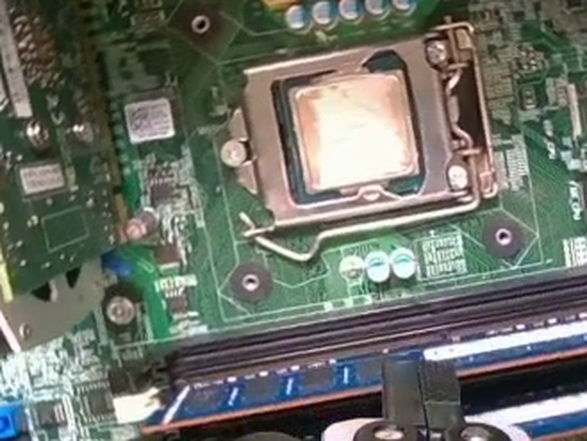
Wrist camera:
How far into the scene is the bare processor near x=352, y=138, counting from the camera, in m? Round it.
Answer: Roughly 0.20 m.
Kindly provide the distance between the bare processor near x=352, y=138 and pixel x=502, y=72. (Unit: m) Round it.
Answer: Roughly 0.05 m.
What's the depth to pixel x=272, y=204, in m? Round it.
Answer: Roughly 0.20 m.
